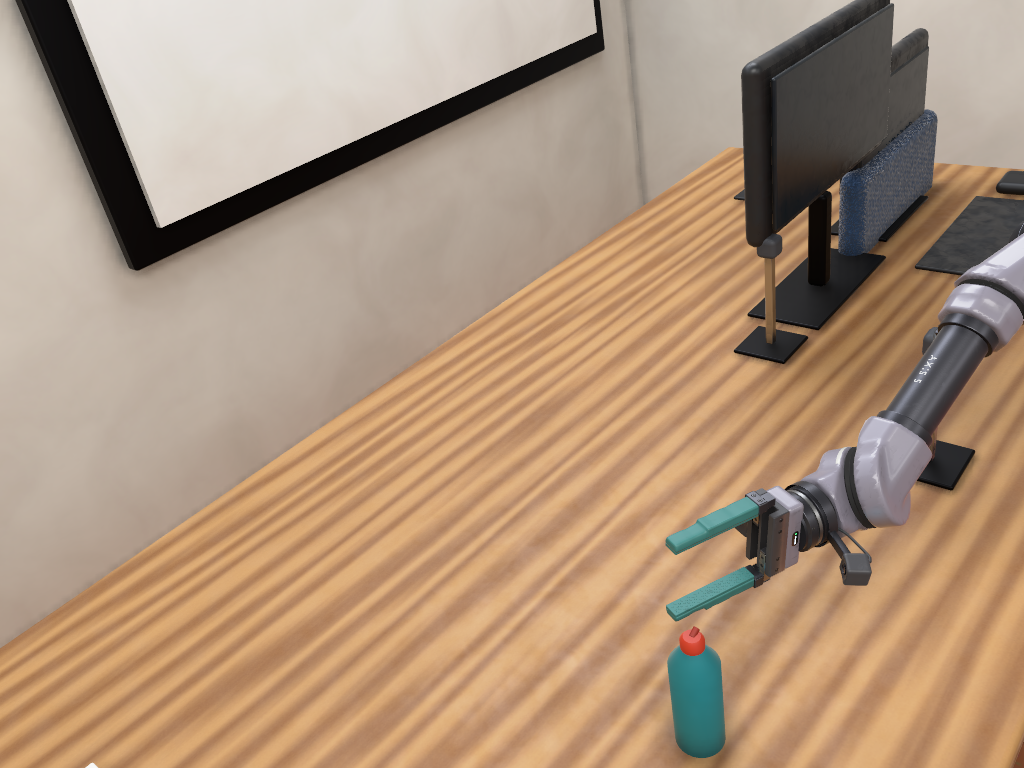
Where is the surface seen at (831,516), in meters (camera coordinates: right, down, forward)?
(0.323, 0.134, 0.906)

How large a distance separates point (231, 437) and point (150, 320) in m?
0.51

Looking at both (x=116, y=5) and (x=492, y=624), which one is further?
(x=116, y=5)

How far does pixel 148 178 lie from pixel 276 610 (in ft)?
5.13

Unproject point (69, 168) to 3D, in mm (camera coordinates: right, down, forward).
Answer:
(-1182, -576, 2395)

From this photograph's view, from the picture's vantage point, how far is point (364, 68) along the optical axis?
2949mm

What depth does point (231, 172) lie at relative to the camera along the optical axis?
2668 mm

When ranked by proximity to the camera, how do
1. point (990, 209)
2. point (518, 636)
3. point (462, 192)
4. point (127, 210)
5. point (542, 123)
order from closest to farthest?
point (518, 636) < point (990, 209) < point (127, 210) < point (462, 192) < point (542, 123)

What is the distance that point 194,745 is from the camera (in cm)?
119.4

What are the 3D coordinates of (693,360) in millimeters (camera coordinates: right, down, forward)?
(365, -47, 1803)

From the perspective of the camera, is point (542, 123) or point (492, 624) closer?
point (492, 624)

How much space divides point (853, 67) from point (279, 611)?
1460 mm

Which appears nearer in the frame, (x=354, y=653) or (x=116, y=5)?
(x=354, y=653)

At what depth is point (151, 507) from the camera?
2.82m

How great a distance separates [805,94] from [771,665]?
3.341ft

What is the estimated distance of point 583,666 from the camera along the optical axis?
1.20 m

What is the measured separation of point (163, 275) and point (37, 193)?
42.0 centimetres

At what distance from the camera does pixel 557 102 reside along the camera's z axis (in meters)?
3.87

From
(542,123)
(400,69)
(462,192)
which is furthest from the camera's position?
(542,123)

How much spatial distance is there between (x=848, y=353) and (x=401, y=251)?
2009 millimetres

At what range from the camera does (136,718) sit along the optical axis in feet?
4.10

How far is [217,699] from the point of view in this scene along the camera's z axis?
1.26 metres

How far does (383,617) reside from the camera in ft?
4.39
